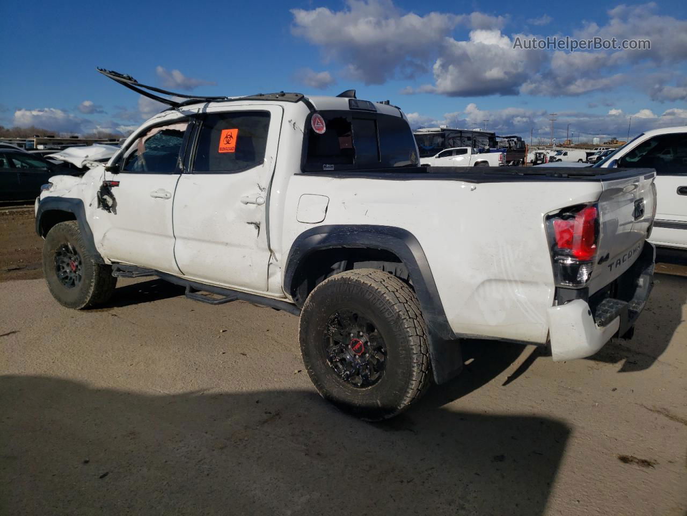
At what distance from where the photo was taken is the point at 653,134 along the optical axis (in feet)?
21.1

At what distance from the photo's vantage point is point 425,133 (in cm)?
3212

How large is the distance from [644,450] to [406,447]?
1.27 metres

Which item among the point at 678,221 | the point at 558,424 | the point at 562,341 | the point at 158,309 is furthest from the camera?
the point at 678,221

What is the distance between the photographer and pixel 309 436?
2.97m

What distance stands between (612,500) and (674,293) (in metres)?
4.05

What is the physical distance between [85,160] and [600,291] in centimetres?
519

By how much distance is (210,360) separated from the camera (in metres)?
4.04

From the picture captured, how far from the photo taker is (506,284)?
2.57m

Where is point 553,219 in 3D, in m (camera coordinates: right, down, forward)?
(0.98, -0.18, 2.43)

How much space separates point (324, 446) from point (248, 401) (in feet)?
2.37

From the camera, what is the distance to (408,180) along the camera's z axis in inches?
112

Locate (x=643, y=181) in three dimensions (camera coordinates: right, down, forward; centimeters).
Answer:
(186, -48, 324)

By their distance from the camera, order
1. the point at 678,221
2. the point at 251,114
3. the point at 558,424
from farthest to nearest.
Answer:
the point at 678,221, the point at 251,114, the point at 558,424

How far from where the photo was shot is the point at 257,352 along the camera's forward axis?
165 inches

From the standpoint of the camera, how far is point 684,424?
3.06 m

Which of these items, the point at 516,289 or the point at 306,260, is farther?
the point at 306,260

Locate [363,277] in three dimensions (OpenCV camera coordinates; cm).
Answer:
(11, 11, 302)

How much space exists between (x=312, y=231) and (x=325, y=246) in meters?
0.15

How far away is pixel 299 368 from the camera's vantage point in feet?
12.8

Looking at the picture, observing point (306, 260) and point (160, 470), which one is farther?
point (306, 260)

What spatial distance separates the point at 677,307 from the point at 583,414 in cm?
275

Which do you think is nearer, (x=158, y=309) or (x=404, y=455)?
(x=404, y=455)
